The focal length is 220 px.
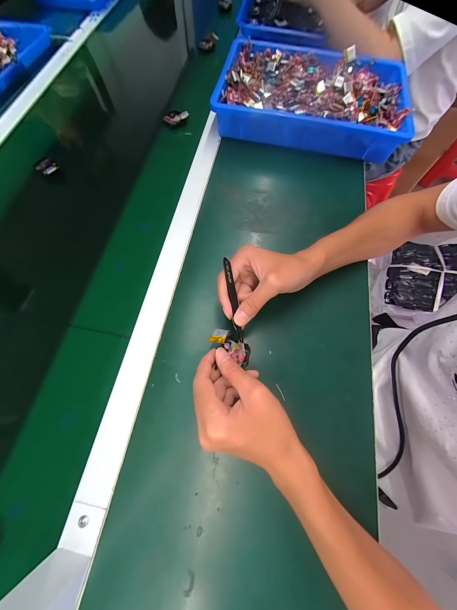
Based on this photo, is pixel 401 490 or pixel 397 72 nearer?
pixel 401 490

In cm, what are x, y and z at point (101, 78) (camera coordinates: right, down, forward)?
(-94.7, -168.8, 166.2)

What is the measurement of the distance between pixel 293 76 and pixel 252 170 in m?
0.184

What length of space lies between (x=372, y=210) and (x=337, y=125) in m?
0.193

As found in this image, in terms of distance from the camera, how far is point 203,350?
0.317m

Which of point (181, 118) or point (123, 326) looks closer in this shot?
point (123, 326)

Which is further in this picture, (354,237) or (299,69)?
(299,69)

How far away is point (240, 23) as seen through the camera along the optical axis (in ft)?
1.823

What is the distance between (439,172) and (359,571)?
174.7 cm

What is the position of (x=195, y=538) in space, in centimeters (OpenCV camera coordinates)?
(-3.6, 25.2, 24.1)

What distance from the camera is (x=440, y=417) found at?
27.3 centimetres

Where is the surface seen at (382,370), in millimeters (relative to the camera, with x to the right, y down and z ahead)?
(282, 119, 408)

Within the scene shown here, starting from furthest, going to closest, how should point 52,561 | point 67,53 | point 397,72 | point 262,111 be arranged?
1. point 67,53
2. point 397,72
3. point 262,111
4. point 52,561

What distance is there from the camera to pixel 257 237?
384 millimetres

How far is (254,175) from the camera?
1.456 ft

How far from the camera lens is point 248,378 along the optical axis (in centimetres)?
23.0

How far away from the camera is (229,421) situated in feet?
0.657

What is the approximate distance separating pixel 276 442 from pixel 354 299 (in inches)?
9.66

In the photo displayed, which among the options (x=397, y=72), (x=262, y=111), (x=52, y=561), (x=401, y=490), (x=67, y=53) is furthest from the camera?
(x=67, y=53)

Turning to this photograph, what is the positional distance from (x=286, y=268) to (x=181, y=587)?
0.355 m

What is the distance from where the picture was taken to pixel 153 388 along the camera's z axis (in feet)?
0.967

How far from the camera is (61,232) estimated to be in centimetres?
186.8

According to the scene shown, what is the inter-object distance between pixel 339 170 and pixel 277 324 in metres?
0.354
